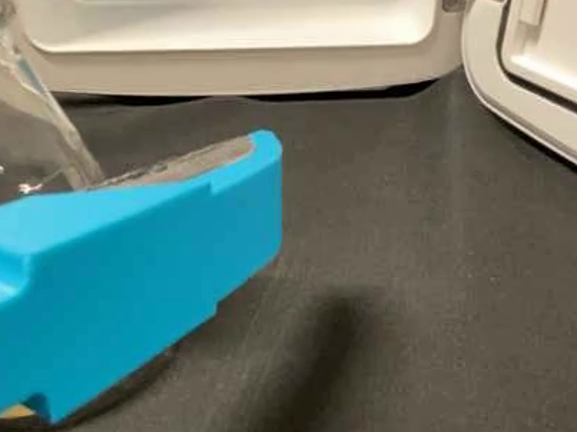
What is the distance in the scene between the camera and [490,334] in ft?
0.62

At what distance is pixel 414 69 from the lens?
33.2 cm

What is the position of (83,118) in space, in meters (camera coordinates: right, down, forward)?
(-0.107, -0.051, 0.330)

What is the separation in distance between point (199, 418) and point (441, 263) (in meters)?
0.10

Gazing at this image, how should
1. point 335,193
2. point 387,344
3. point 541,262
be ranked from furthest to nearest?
point 335,193 → point 541,262 → point 387,344

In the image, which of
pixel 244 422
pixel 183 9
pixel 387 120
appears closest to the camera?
pixel 244 422

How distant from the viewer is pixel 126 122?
0.32m

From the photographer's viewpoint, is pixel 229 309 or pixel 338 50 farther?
pixel 338 50

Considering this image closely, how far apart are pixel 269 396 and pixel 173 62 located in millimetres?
213

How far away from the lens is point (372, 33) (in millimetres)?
337

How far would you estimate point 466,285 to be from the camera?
0.21m

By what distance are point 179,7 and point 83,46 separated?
6.8 centimetres

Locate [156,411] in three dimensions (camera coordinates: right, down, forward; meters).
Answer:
(-0.037, 0.055, 0.174)

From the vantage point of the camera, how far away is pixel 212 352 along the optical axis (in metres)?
0.19

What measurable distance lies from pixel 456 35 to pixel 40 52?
21.4 centimetres

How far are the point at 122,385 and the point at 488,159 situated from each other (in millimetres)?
179

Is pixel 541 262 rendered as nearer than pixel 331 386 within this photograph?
No

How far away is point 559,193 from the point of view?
0.25 m

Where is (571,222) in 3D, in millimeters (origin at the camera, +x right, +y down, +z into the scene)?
(106, 2, 233)

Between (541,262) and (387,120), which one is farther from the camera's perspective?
(387,120)

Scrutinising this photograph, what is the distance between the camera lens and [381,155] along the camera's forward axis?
28.1cm

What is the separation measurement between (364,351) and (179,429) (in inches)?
2.29

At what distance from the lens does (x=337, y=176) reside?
0.27m
